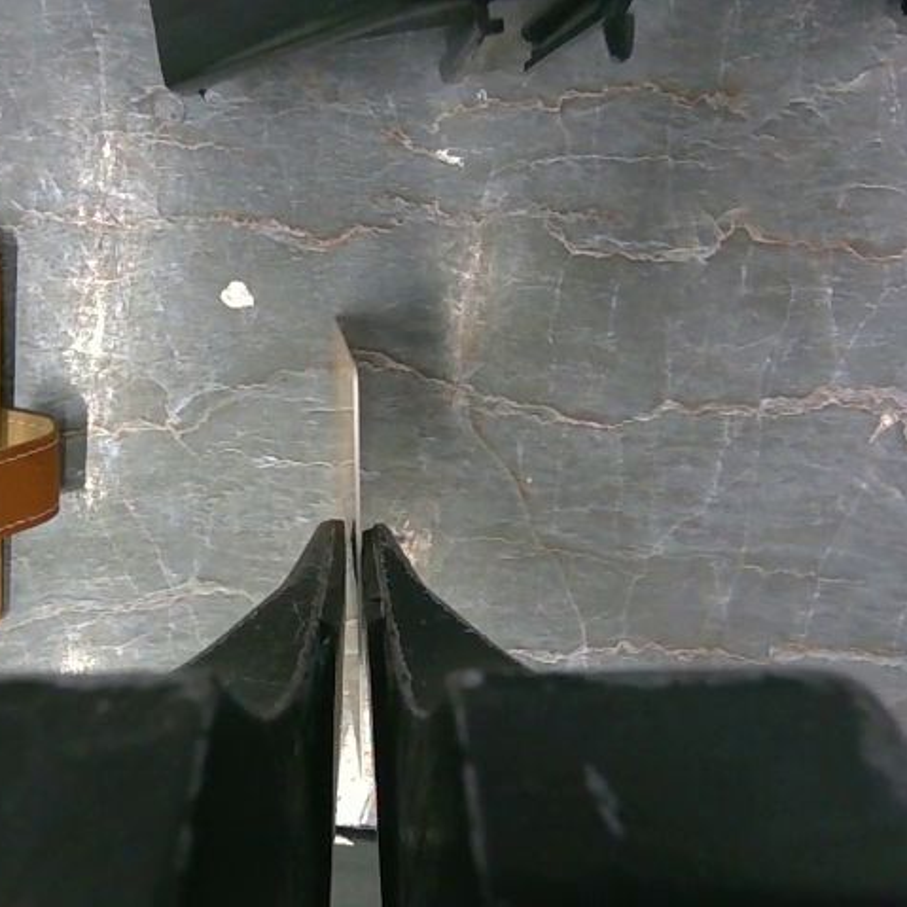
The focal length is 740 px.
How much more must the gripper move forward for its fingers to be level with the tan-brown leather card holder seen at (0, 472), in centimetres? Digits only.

1.9

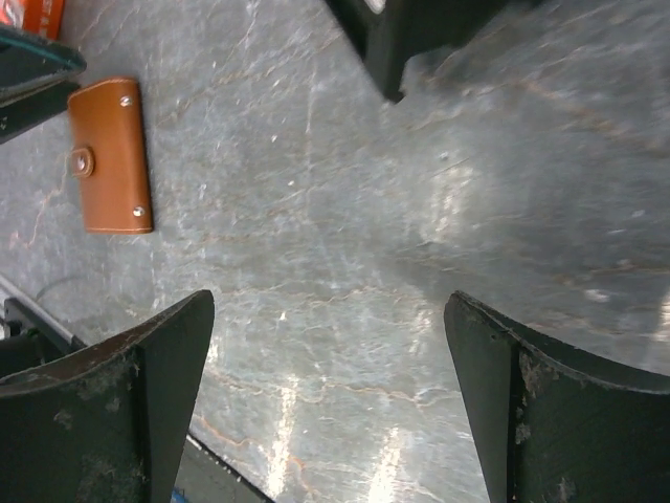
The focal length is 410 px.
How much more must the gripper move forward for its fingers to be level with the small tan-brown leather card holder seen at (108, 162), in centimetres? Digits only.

15.2

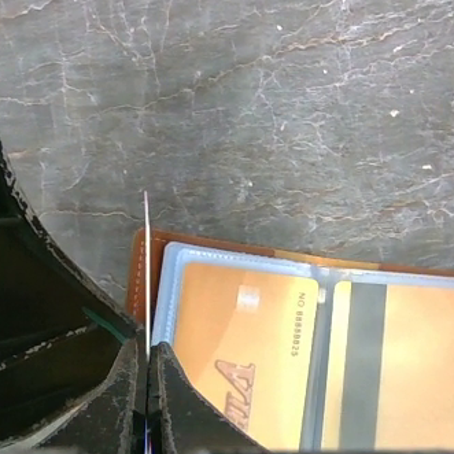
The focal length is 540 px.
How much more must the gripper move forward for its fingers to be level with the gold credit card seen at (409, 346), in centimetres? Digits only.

2.8

